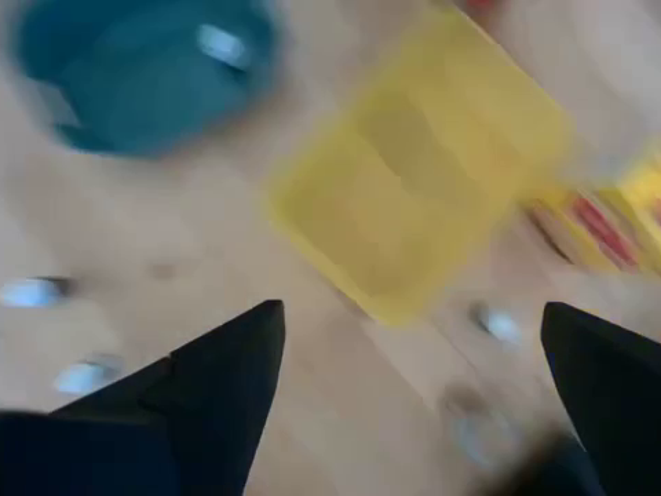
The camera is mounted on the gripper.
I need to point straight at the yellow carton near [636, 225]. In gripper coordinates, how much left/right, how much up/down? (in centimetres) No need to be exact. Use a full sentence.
To center the yellow carton near [636, 225] on the tool axis, the gripper moves 13 centimetres to the right and 2 centimetres down.
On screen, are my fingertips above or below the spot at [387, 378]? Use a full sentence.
In the image, the fingertips are above the spot at [387, 378].
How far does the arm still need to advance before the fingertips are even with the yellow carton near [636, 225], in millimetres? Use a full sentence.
In the pointing direction, the distance still to close between the jaws and the yellow carton near [636, 225] is 142 millimetres.
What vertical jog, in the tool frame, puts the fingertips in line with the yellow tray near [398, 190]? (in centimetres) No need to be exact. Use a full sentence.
The gripper's vertical error to the yellow tray near [398, 190], expressed in its own frame, is 3 centimetres down.
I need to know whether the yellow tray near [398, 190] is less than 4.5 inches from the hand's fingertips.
No
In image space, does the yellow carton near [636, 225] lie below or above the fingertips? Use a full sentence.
In the image, the yellow carton near [636, 225] is above the fingertips.
